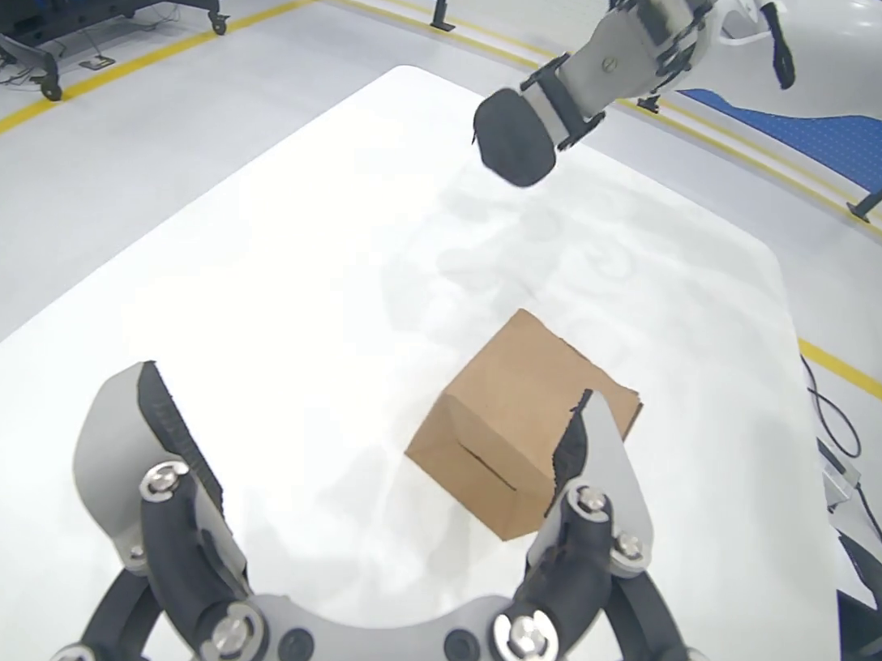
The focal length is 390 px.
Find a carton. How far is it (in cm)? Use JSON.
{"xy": [529, 434], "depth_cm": 17.5}
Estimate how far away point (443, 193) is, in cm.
40.4
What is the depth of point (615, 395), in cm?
19.7
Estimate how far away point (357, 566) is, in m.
0.21
